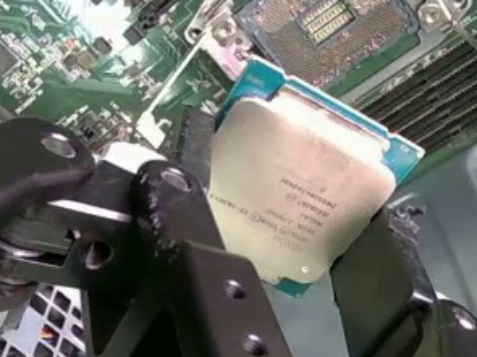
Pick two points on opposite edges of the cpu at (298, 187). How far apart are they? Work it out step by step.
Physical span ≈ 4.2 cm
Opposite edges: (212, 138), (365, 226)
Apparent span = √((365 − 212)² + (226 − 138)²) = 177 px
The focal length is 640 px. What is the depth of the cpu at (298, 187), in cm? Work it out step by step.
Depth = focal length × physical span / apparent span = 640 × 4.2 / 177 = 15.2 cm
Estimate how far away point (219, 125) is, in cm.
13.8
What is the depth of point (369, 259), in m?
0.146
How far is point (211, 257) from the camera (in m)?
0.091
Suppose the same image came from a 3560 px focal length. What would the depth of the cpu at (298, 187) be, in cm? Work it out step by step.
Depth = focal length × physical span / apparent span = 3560 × 4.2 / 177 = 84.5 cm
